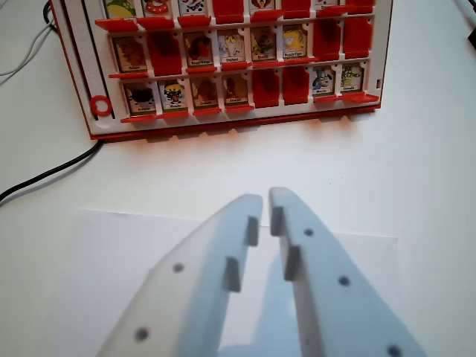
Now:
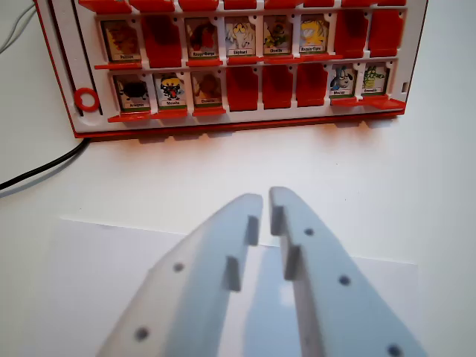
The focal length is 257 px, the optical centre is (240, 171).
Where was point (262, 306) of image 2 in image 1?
[259, 276]
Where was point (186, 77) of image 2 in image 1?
[186, 83]
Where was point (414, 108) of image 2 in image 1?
[390, 103]
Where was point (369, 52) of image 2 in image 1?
[344, 54]
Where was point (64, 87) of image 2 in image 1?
[81, 95]
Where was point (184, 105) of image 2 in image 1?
[185, 108]
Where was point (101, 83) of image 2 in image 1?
[113, 91]
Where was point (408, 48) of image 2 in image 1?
[378, 50]
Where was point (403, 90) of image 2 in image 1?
[377, 86]
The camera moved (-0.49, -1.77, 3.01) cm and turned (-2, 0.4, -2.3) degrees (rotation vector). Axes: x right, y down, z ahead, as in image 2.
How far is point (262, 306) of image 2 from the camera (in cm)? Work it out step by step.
Same point in image 1: (259, 276)
Lens distortion: small
Corrected for the turn = (259, 276) rotated by (2, -0.4, 2.3) degrees = (253, 266)
Shift in y = 266 - 306 = -40 px
Pixels from centre = 266 - 171 = 95 px
Depth = (focal length * move down - pixels from centre * move ahead) / shift = (257 * (-1.77) - 95 * 3.01) / (-40) = (-454.89 - 285.95) / (-40) = -740.84 / (-40) = 18.5 cm
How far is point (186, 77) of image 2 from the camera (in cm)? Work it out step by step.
Same point in image 1: (186, 83)
Lens distortion: small
Corrected for the turn = (186, 83) rotated by (2, -0.4, 2.3) degrees = (187, 71)
Shift in y = 71 - 77 = -6 px, too small to triangulate
Depth: about 21.8 cm
